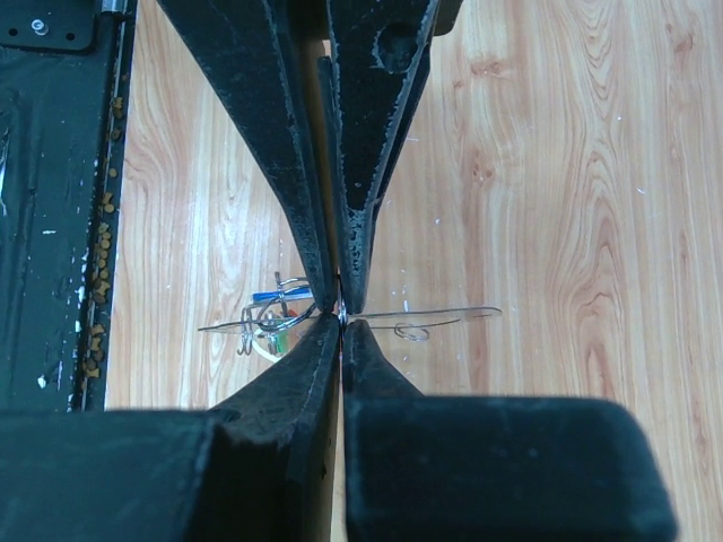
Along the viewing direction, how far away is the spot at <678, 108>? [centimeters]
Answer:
around 41.1 centimeters
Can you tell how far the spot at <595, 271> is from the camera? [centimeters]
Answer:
around 38.1 centimeters
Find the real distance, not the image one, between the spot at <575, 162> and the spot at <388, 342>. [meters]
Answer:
around 0.214 meters
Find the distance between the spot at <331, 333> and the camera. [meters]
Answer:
around 0.123 meters
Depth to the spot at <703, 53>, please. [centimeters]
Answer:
around 42.1 centimeters
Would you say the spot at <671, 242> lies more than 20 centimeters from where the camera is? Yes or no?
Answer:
yes
